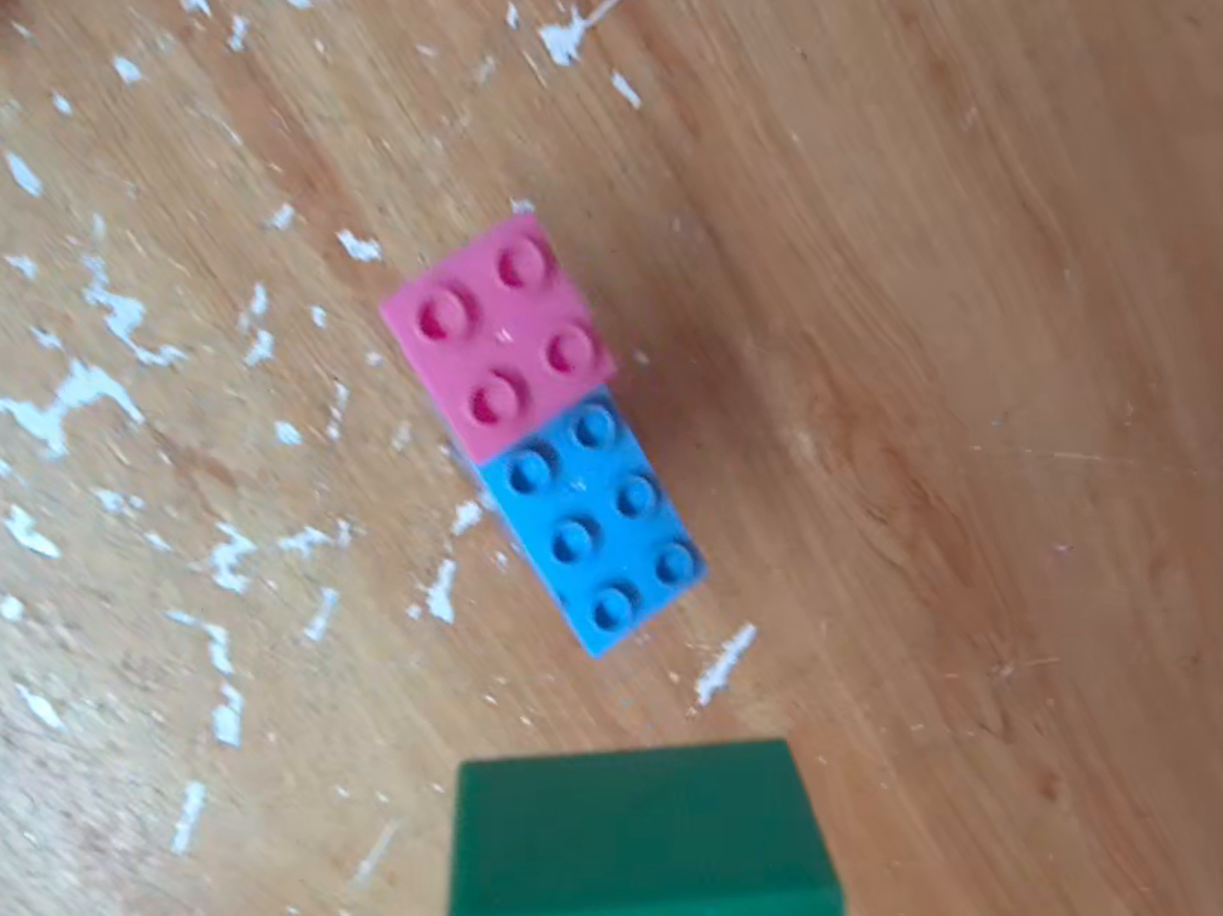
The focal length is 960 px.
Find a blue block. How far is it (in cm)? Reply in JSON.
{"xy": [574, 484], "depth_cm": 19.5}
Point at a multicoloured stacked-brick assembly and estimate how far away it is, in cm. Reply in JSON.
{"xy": [507, 354], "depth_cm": 17.0}
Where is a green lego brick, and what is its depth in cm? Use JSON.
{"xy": [639, 899], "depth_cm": 7.4}
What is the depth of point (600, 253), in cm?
26.8
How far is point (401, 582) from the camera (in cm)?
26.7
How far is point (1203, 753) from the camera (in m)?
0.357
